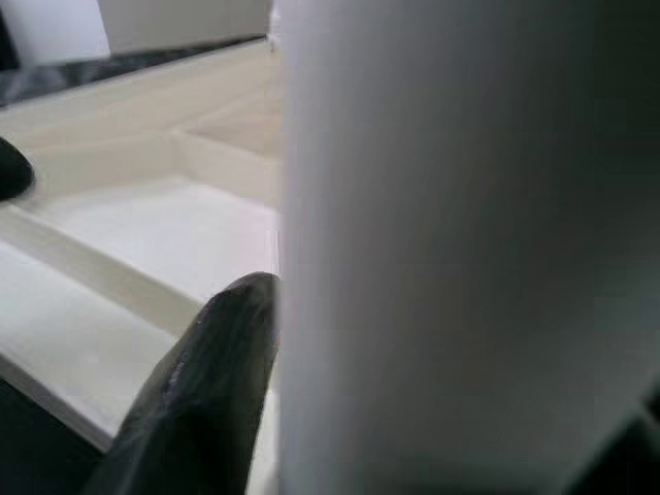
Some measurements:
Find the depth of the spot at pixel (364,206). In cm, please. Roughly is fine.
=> 5 cm
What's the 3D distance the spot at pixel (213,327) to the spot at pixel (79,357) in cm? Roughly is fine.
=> 10 cm
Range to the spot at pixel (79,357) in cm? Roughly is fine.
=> 14 cm
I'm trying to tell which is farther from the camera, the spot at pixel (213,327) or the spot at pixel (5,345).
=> the spot at pixel (5,345)
